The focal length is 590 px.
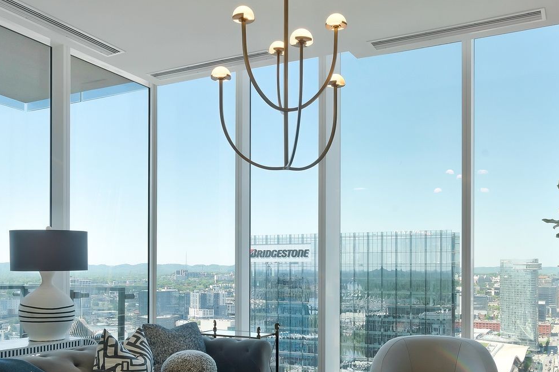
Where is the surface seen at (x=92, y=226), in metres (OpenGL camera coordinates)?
(-1.55, -0.35, -4.87)

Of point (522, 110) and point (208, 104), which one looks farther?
point (208, 104)

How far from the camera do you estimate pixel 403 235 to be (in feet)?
15.8

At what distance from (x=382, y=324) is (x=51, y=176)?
9.54 ft

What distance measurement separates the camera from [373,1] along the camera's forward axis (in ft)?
12.6

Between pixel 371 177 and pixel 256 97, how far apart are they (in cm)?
137

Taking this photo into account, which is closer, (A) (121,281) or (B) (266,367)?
(B) (266,367)

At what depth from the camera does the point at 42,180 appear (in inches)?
177

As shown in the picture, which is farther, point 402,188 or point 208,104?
point 208,104

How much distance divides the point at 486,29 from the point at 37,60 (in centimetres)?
331

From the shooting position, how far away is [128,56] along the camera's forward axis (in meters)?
4.92

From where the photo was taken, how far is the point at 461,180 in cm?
463

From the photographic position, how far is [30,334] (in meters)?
3.67

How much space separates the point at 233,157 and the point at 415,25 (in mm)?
2192

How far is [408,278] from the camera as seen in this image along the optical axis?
475cm

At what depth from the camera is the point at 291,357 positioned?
5.10 meters

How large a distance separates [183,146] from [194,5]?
1.96m

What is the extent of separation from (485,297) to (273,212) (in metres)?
2.01

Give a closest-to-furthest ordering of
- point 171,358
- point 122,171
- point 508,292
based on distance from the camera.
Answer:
point 171,358
point 508,292
point 122,171

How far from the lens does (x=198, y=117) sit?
5.79m

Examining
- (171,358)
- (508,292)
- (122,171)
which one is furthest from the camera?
(122,171)

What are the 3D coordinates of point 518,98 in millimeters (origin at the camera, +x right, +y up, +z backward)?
(1817, 647, -4541)

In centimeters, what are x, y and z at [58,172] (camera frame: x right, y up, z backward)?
(-169, 9, -458)
